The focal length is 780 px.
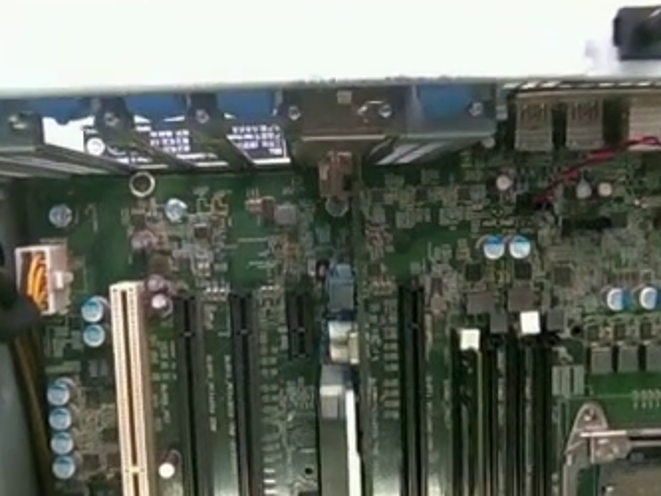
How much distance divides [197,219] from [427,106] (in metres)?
0.136

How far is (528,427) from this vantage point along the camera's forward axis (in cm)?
29.1

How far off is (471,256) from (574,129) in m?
0.057

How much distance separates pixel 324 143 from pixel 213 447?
146 millimetres

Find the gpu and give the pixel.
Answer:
(338, 489)

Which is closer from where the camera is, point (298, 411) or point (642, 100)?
point (642, 100)

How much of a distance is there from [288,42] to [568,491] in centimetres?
22.3

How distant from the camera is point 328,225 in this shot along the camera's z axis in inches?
11.30

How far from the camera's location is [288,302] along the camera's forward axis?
11.17 inches

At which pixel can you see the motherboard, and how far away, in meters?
(656, 231), 0.290 meters

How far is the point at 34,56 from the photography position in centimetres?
13.5

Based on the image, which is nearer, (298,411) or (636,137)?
(636,137)

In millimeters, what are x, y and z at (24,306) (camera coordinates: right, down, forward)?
(-95, 18, 243)

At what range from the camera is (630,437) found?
0.955 ft

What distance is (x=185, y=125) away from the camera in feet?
0.581

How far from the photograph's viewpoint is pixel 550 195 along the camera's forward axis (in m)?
0.273

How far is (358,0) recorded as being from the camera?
0.136 meters

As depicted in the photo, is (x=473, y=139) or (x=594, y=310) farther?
(x=594, y=310)

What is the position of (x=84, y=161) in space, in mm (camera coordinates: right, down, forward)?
(-72, -25, 230)
